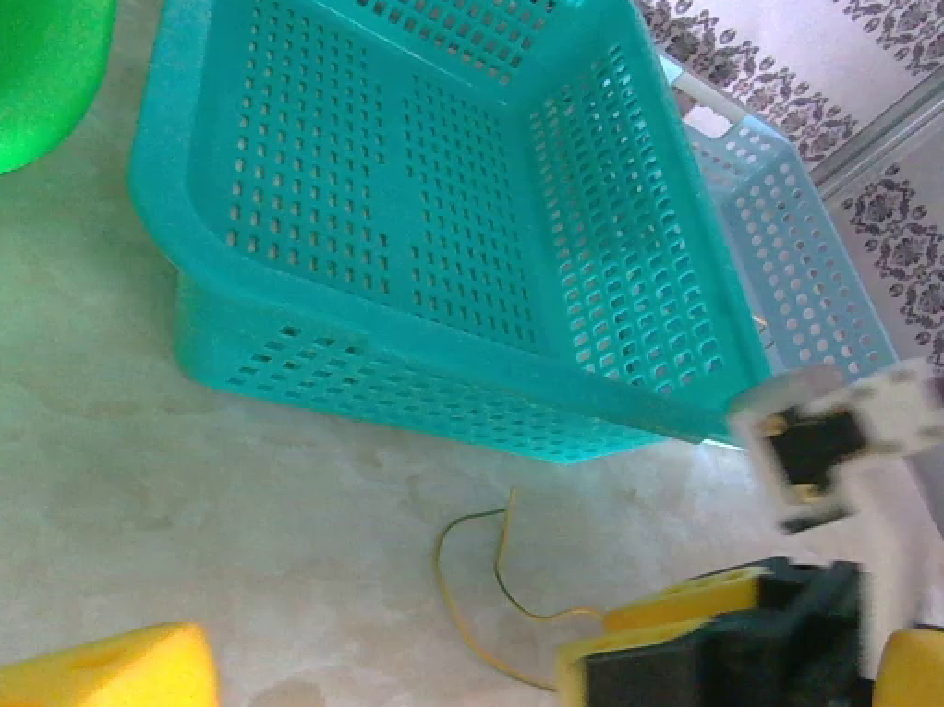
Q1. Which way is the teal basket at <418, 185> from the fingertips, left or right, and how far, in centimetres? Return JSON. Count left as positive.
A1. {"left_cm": 7.2}

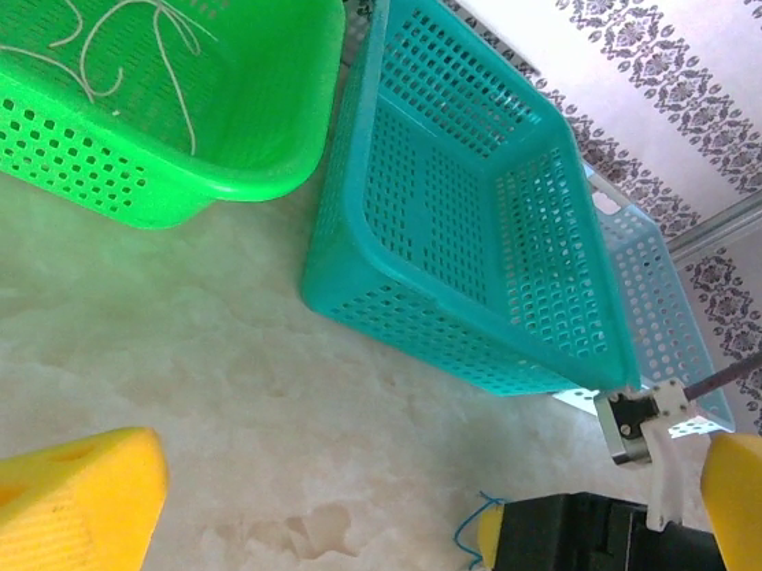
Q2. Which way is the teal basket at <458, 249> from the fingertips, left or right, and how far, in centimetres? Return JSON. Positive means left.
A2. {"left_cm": -2.3}

